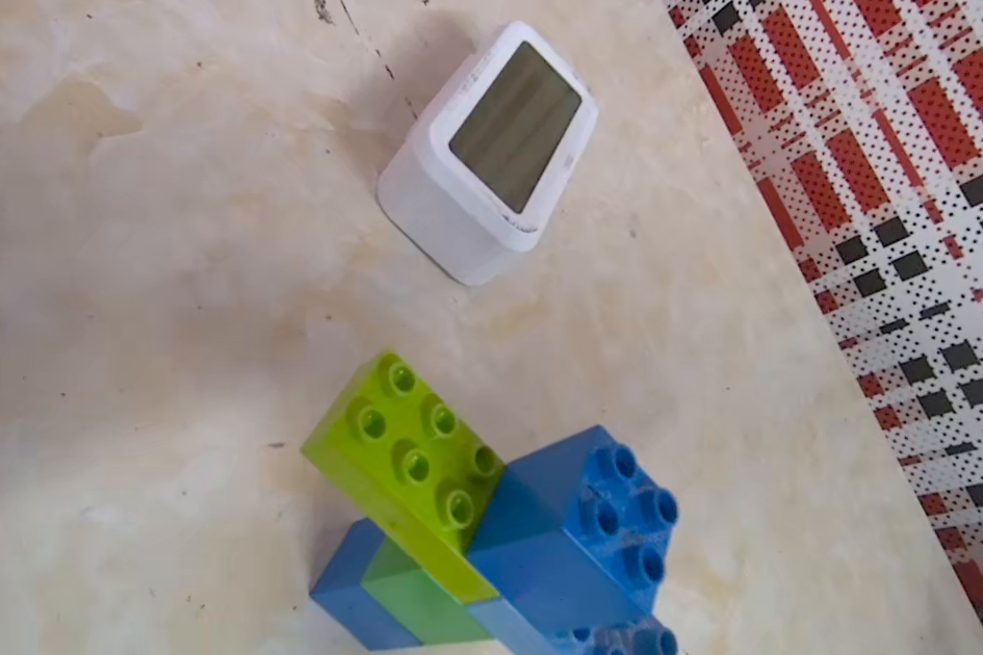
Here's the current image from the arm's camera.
Could you estimate how far the blue brick located at (579, 519) is from the camera?
The blue brick located at (579, 519) sits 16.3 cm from the camera.

Is the blue brick located at (579, 519)'s width under 3 cm? (Y/N)
N

What's the range from the camera to the lime brick located at (392, 446)?
The picture puts the lime brick located at (392, 446) at a depth of 18.6 cm.

What is the true 3D distance from the blue brick located at (579, 519) to the lime brick located at (392, 446)?
Taking depth into account, the blue brick located at (579, 519) and the lime brick located at (392, 446) are 5.2 cm apart.

